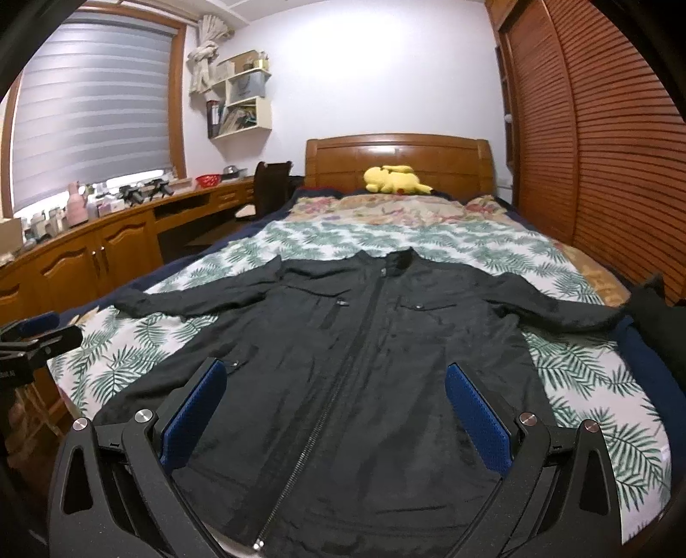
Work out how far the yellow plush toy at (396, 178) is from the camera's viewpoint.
164.2 centimetres
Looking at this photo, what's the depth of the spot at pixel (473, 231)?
91.9 centimetres
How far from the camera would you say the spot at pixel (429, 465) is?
18.0 centimetres
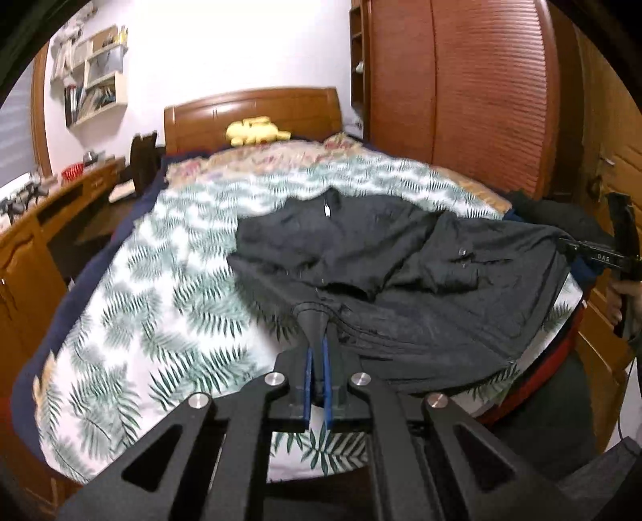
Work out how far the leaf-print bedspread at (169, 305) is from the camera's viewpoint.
38.5 centimetres
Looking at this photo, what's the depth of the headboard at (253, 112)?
160.4 centimetres
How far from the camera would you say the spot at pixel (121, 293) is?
41.6 centimetres
